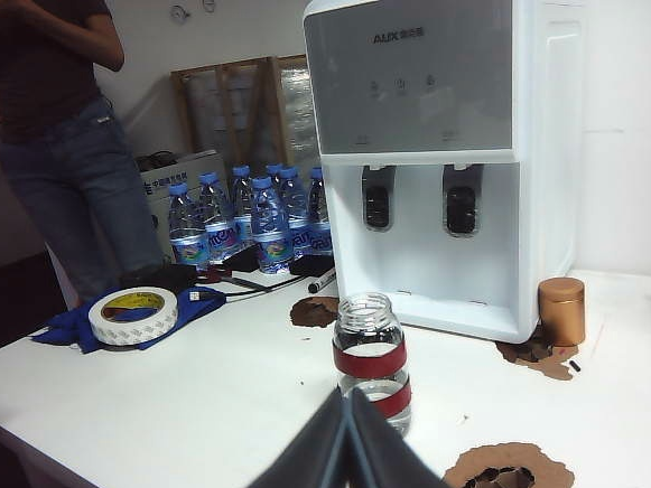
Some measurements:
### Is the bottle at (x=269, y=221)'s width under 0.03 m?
No

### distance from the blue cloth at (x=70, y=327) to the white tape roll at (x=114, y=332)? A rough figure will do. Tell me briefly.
Straight line: 0.14 m.

